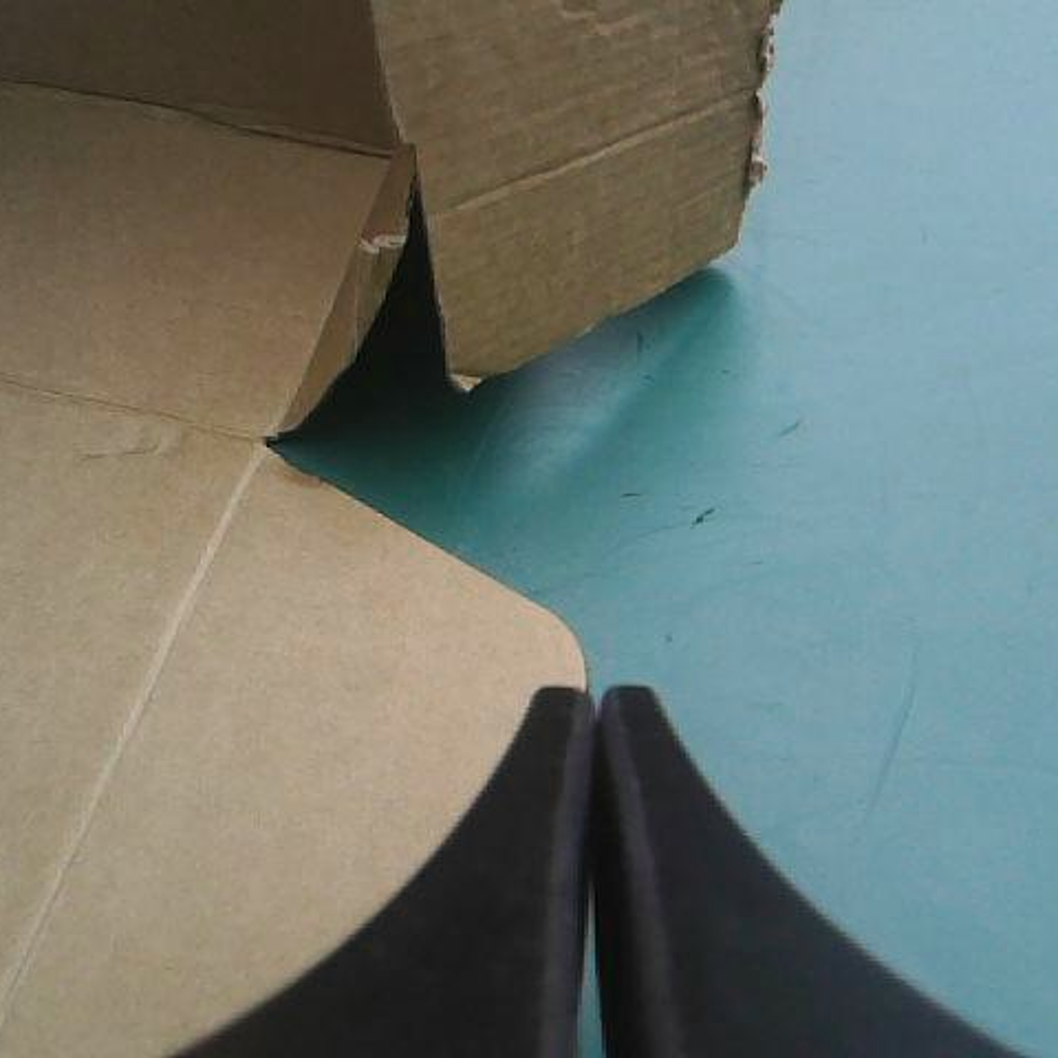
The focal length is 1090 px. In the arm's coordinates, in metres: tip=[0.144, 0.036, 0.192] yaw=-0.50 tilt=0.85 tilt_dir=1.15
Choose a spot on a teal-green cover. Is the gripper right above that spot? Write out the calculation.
Teal-green cover: pixel (981, 554)
Spot straight below the gripper: (628, 894)
Gap right in the picture ~ 0.082 m
Gap up in the picture ~ 0.075 m
Picture right, in the arm's axes = (cos(yaw), sin(yaw)) = (cos(-0.50), sin(-0.50)) = (0.878, -0.479)
Picture up, in the arm's axes = (-sin(yaw), cos(yaw)) = (0.479, 0.878)
Move = gap right * picture right + gap up * picture up = 0.082 * (0.878, -0.479) + 0.075 * (0.479, 0.878) = (0.108, 0.027) m
Target = tip + move = (0.144, 0.036) + (0.108, 0.027) = (0.252, 0.063) m
Distance to move = sqrt(0.108**2 + 0.027**2) = 0.111 m
Lined up (within 0.02 m)? 0.111 >= 0.02, so no
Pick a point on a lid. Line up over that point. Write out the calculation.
Lid: pixel (212, 730)
Spot straight below the gripper: (628, 894)
Gap right in the picture ~ -0.092 m
Gap up in the picture ~ 0.033 m
Picture right, in the arm's axes = (cos(yaw), sin(yaw)) = (cos(-0.50), sin(-0.50)) = (0.878, -0.479)
Picture up, in the arm's axes = (-sin(yaw), cos(yaw)) = (0.479, 0.878)
Move = gap right * picture right + gap up * picture up = -0.092 * (0.878, -0.479) + 0.033 * (0.479, 0.878) = (-0.065, 0.073) m
Target = tip + move = (0.144, 0.036) + (-0.065, 0.073) = (0.079, 0.109) m
Distance to move = sqrt((-0.065)**2 + 0.073**2) = 0.098 m
Lined up before moving (within 0.02 m)? 0.098 >= 0.02, so no
